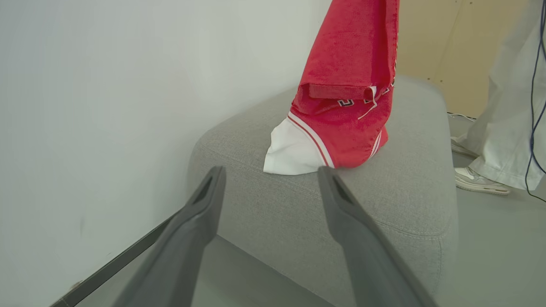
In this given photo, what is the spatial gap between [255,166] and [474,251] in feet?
2.368

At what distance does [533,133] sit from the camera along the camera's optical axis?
0.720 metres

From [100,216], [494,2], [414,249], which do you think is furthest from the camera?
[494,2]

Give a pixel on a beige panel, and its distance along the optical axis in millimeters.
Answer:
(438, 33), 1321 millimeters

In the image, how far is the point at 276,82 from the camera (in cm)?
90.6

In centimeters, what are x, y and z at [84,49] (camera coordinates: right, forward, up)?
(-30.8, 36.0, 16.9)

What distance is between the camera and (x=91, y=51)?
1.209 ft

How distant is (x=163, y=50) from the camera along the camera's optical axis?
0.474 metres

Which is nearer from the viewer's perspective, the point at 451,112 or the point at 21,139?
the point at 21,139

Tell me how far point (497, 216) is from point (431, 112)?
20.59 inches

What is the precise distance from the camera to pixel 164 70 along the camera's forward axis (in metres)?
0.492

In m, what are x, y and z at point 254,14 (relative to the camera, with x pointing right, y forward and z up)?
(-0.052, 0.647, 0.403)

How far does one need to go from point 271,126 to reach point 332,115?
0.580ft

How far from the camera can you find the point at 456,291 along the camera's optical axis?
570mm

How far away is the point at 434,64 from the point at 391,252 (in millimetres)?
1773

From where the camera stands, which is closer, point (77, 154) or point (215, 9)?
point (77, 154)

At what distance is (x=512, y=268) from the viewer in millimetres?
616

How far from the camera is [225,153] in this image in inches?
18.58
